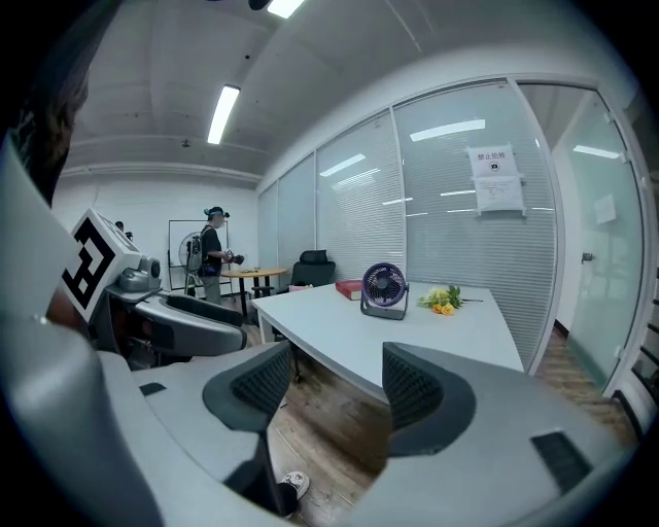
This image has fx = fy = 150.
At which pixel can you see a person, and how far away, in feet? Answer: column 216, row 250, 4.6 ft
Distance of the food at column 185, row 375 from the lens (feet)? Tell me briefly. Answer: I can't find the food in this picture.
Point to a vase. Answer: I can't spot any vase.
